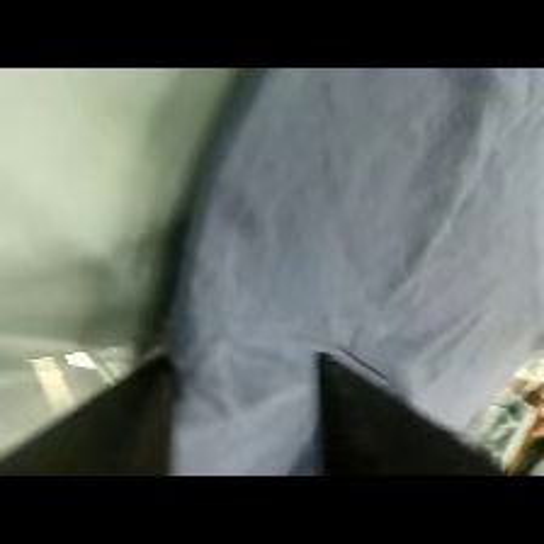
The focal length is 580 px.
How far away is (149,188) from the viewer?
0.464 feet

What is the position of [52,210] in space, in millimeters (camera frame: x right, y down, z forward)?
(-44, -16, 127)

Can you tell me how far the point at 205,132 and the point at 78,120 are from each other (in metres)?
0.034

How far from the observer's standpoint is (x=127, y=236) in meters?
0.146

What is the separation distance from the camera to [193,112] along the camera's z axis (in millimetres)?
137

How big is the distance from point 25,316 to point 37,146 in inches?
1.72

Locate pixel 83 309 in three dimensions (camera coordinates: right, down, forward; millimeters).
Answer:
(-44, 7, 150)

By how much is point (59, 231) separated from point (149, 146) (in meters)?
0.028

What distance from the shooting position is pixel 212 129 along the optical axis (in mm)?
144

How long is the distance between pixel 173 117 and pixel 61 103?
0.090ft

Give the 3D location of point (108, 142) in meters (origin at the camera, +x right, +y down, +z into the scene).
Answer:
(-0.031, -0.030, 0.126)

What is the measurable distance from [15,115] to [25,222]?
0.079 feet

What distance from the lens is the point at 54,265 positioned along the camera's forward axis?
5.36 inches

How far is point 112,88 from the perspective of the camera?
119 millimetres

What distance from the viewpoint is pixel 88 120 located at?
12.0cm

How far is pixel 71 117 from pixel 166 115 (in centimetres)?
2.3

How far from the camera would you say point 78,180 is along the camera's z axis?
0.127m

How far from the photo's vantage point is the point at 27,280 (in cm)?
13.4
